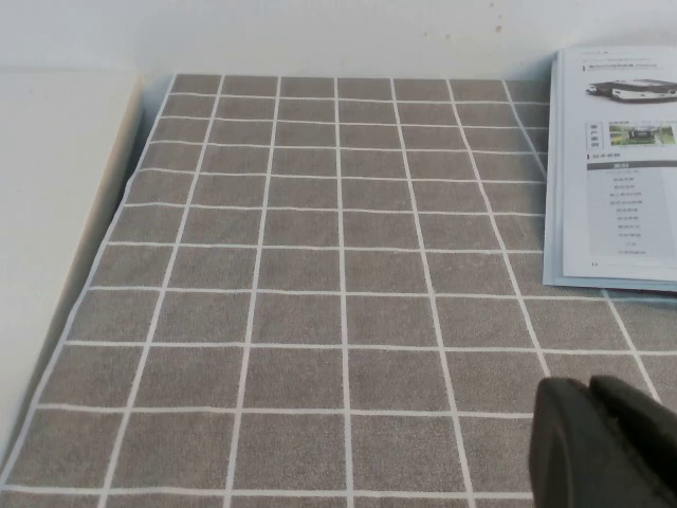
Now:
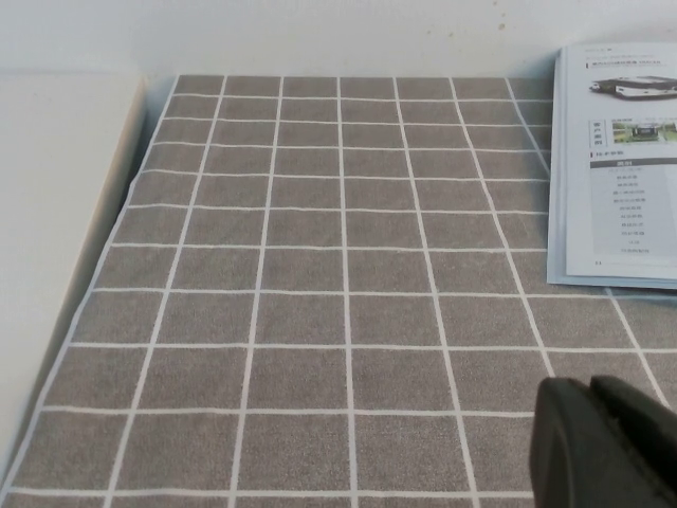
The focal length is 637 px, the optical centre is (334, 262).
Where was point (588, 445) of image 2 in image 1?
on the gripper
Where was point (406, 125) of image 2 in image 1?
[403, 126]
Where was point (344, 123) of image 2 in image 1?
[341, 123]
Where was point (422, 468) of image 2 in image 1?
[418, 468]
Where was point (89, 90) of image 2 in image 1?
[86, 88]
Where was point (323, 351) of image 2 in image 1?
[319, 351]
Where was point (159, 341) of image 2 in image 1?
[155, 340]
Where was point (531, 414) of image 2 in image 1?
[528, 415]
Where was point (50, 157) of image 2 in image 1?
[46, 154]
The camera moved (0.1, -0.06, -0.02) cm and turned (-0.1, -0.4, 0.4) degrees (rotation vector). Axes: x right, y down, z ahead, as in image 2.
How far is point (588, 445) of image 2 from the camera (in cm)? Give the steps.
Match in image 1: it moves with the camera, so can't triangulate
Depth by eye ≈ 8.6 cm
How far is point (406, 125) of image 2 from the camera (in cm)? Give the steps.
Match in image 1: (403, 126)
Lens distortion: small
With the camera's turn undone = (403, 126) rotated by (0.1, 0.4, -0.4) degrees = (407, 124)
Parallax in x = 407 - 406 = 1 px, too small to triangulate
Depth by eye ≈ 53.6 cm
